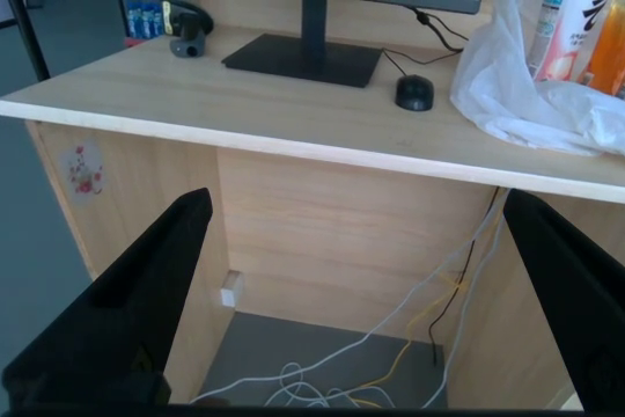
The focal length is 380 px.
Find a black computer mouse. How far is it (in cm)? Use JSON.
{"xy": [414, 94], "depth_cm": 51.1}
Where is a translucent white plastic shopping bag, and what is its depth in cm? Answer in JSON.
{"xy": [553, 115], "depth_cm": 42.5}
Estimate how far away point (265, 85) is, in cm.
53.7
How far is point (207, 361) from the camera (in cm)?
119.7
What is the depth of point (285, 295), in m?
1.303
